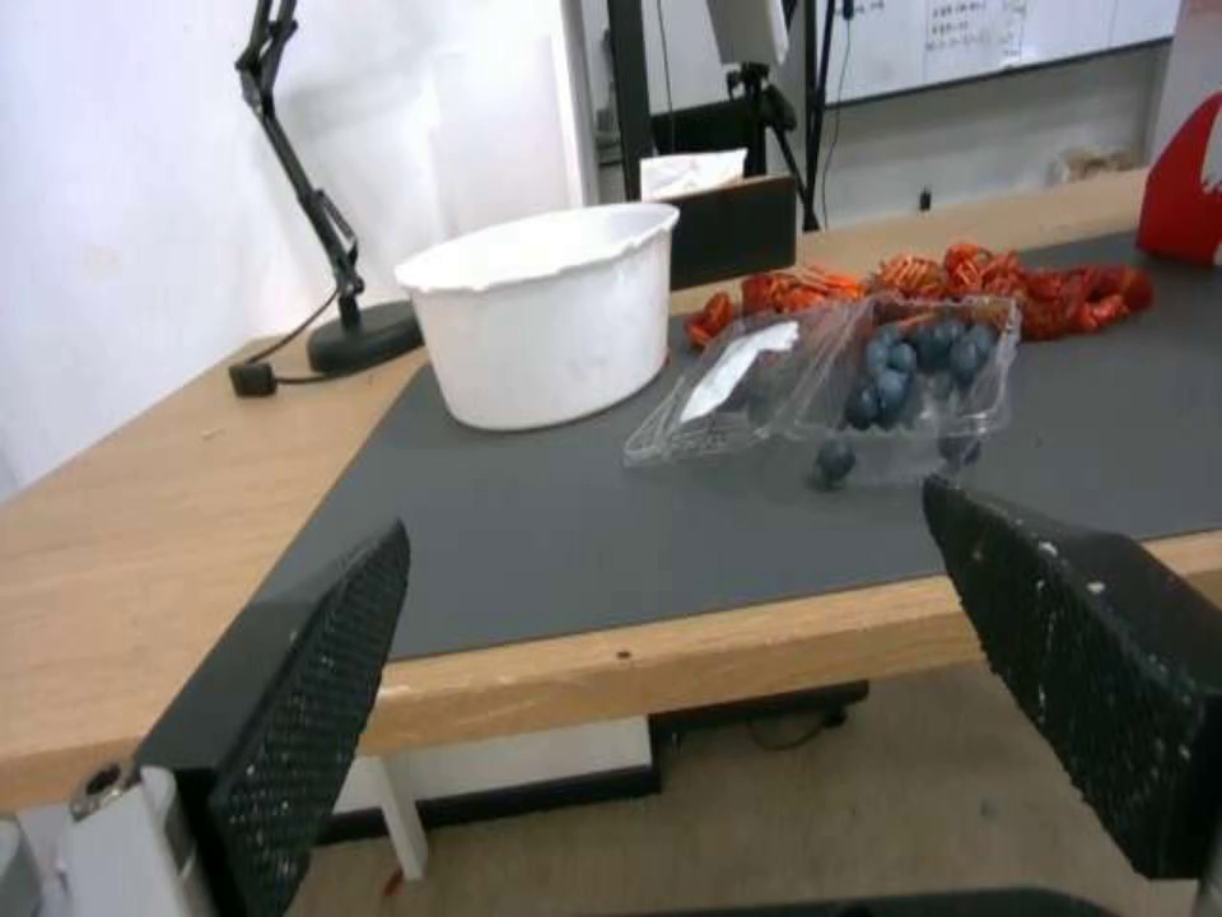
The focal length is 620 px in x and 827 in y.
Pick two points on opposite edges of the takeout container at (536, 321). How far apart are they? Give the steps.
True size ≈ 18.2 cm
Edges: (428, 348), (667, 289)
Apparent size = √((667 − 428)² + (348 − 289)²) = 246 px
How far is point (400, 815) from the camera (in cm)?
111.0
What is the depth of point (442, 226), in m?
0.835
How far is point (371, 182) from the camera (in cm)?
81.6
